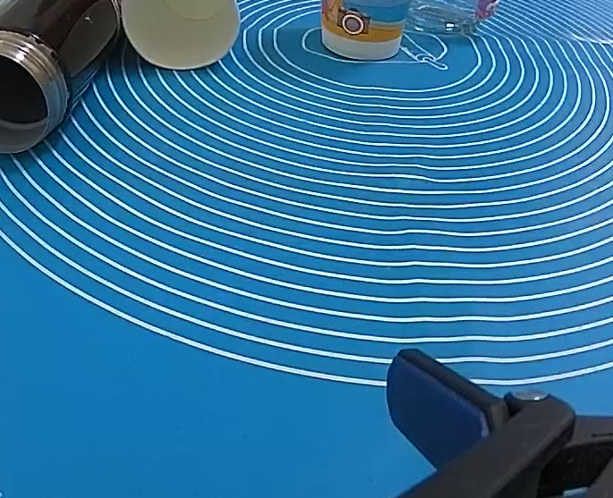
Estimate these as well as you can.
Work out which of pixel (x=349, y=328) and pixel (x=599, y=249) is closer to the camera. pixel (x=349, y=328)
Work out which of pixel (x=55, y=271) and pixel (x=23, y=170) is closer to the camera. pixel (x=55, y=271)
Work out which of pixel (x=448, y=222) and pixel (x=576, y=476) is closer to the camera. pixel (x=576, y=476)
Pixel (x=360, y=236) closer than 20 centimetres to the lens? no
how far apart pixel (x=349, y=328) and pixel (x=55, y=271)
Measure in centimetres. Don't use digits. eleven centimetres
